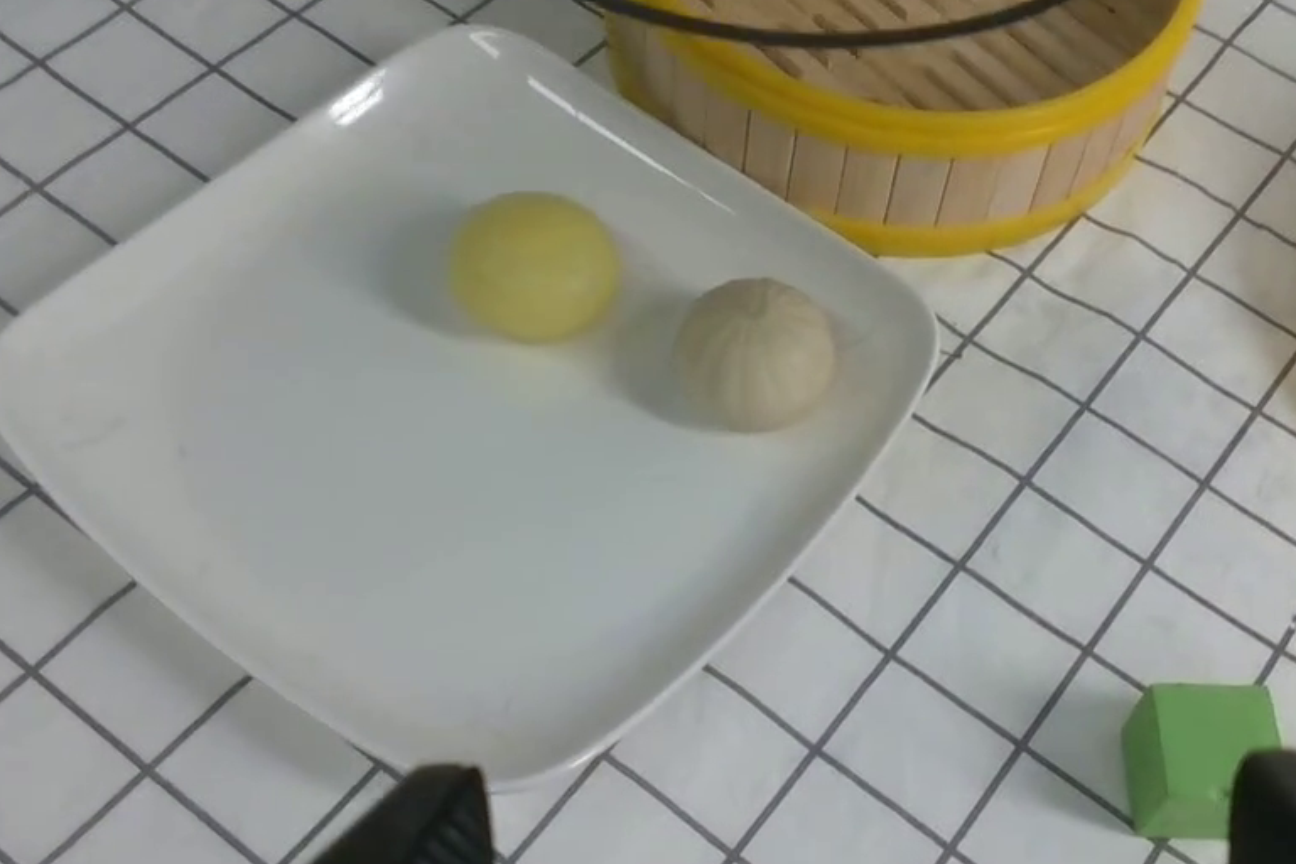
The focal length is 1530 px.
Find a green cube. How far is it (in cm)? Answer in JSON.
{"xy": [1200, 723], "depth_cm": 41.9}
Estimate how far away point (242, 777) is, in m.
0.43
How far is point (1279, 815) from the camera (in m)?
0.11
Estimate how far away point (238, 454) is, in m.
0.48
